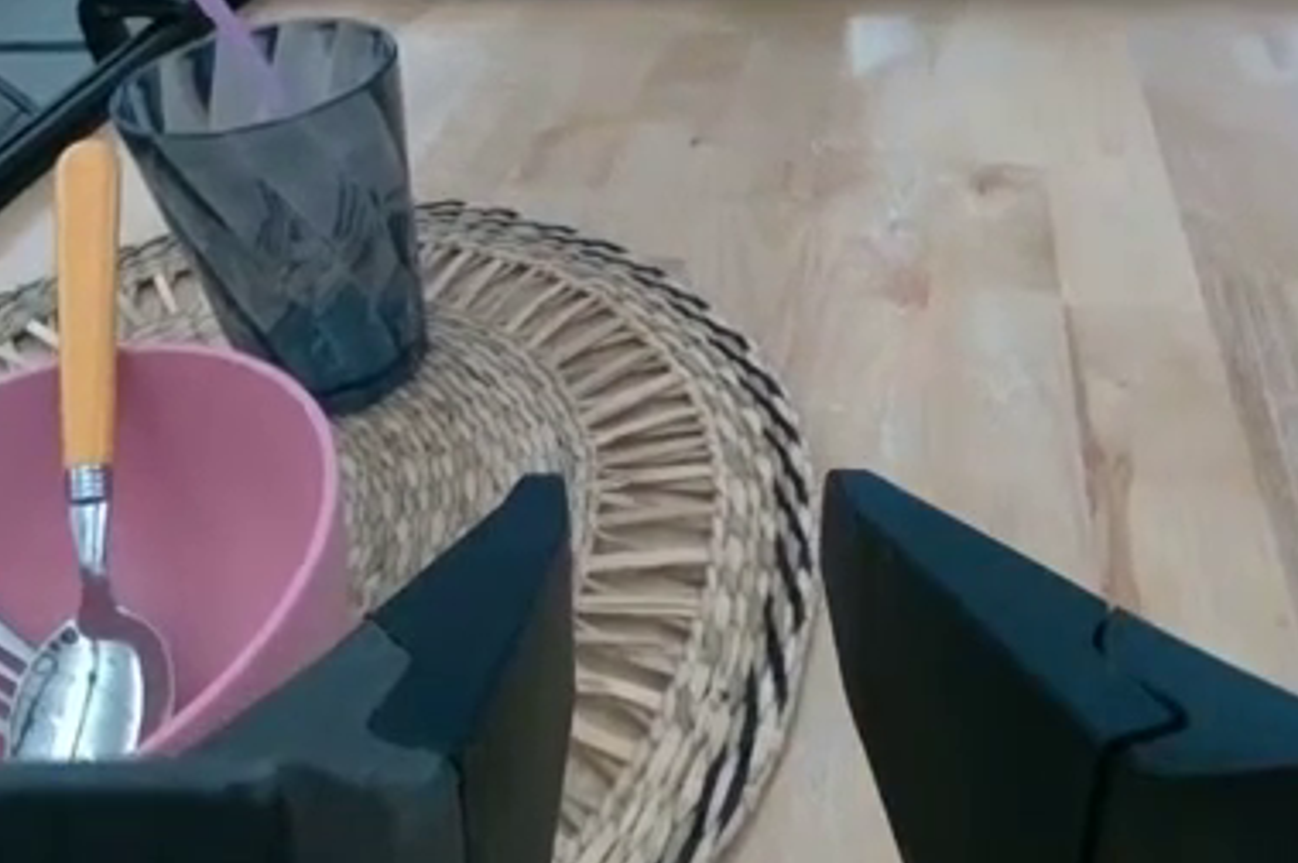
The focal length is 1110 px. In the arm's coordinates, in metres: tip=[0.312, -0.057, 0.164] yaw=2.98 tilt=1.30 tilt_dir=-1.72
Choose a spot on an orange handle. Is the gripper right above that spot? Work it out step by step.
Orange handle: at (83, 340)
Spot straight below the gripper: below the image
Offset right in the image ≈ -0.151 m
Offset up in the image ≈ 0.161 m
Image right, in the arm's axes = (cos(yaw), sin(yaw)) = (cos(2.98), sin(2.98)) = (-0.987, 0.161)
Image up, in the arm's axes = (-sin(yaw), cos(yaw)) = (-0.161, -0.987)
Move = offset right × image right + offset up × image up = -0.151 × (-0.987, 0.161) + 0.161 × (-0.161, -0.987) = (0.123, -0.183) m
Goal = tip + move = (0.312, -0.057) + (0.123, -0.183) = (0.435, -0.240) m
Length of the move = √(0.123² + (-0.183)²) = 0.220 m
Lined up (within 0.02 m)? 0.220 ≥ 0.02, so no
